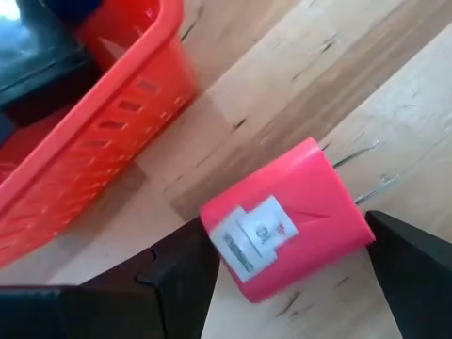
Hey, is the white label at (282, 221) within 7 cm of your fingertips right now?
yes
